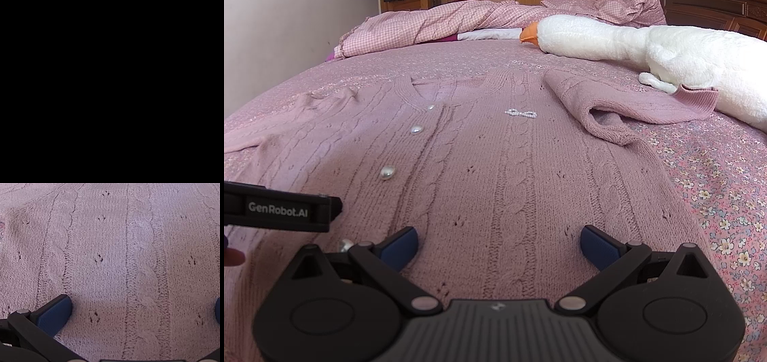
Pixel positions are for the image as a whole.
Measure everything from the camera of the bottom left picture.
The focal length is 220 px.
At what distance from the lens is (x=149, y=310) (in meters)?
0.139

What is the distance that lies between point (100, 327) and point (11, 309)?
70mm

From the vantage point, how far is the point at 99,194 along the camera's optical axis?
23.2 cm

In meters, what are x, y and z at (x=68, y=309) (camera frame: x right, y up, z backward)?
(-0.027, -0.024, -0.140)

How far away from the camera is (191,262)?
0.156m

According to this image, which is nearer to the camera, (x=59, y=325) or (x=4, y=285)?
(x=59, y=325)

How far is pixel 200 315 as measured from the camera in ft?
0.424

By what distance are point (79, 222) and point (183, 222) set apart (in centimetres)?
9.6

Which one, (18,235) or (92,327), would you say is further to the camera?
(18,235)

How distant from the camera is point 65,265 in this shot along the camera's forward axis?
17.5 centimetres

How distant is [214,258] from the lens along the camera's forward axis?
6.07 inches

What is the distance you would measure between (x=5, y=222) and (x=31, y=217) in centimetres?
2.9

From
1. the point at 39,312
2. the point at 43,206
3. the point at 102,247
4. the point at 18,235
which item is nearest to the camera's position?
the point at 39,312

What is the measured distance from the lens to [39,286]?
165 mm

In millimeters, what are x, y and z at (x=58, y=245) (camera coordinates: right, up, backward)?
(-45, 23, -190)

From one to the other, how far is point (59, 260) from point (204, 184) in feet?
0.574

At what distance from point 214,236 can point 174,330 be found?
8.9cm

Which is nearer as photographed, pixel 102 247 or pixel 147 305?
pixel 147 305

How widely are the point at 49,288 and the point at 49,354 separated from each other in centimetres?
9.7

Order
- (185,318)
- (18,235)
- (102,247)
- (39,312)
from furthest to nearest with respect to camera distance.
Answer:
(18,235) → (102,247) → (185,318) → (39,312)

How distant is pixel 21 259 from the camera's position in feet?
0.606

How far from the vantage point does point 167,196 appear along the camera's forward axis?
0.691ft

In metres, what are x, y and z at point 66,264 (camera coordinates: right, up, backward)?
(-0.035, 0.006, -0.175)
